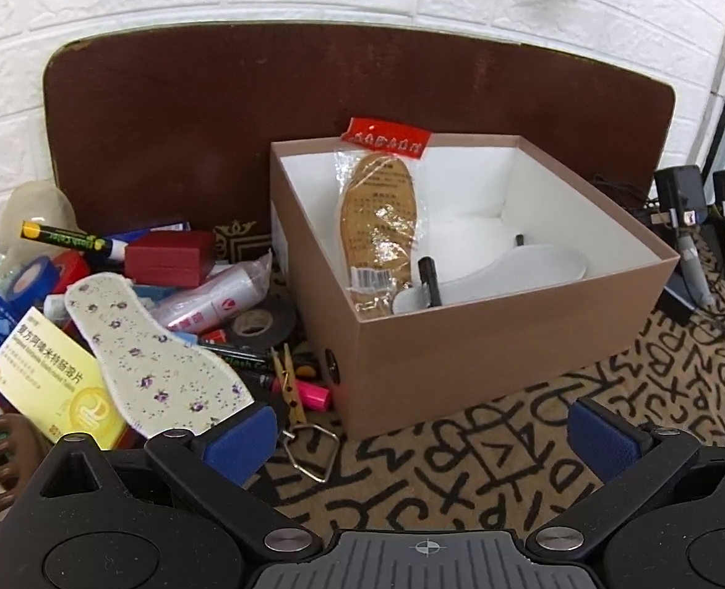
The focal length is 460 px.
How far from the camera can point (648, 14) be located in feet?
1.684

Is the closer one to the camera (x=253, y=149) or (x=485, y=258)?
(x=253, y=149)

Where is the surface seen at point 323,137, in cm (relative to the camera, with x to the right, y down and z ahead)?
(-4.2, -15.7, 44.7)

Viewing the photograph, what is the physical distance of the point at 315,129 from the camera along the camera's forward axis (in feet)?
1.441

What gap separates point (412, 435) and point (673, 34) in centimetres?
75.5

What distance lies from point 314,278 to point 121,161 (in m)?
0.237

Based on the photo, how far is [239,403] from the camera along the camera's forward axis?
26.3 centimetres

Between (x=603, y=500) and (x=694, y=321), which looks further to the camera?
(x=694, y=321)

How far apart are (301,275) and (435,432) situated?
15.7 centimetres

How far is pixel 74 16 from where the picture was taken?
0.296 meters

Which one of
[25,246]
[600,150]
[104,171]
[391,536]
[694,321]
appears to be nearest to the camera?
[391,536]

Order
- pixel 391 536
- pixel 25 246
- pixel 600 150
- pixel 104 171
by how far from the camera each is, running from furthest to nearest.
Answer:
1. pixel 600 150
2. pixel 104 171
3. pixel 25 246
4. pixel 391 536

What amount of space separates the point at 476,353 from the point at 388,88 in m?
0.292

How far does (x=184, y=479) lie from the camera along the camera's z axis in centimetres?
7.9

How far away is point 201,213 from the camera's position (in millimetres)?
446

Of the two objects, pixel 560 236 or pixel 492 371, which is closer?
pixel 492 371

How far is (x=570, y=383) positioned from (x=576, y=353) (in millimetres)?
30

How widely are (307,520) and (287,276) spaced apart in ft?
0.754

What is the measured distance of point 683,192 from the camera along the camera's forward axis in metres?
0.442

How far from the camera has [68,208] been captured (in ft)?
1.248

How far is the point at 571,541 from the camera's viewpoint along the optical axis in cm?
5.6

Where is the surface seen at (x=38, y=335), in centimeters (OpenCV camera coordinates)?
(-23.5, 2.8, 27.2)

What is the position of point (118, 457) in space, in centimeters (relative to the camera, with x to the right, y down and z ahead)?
(-5.6, 3.6, 8.9)
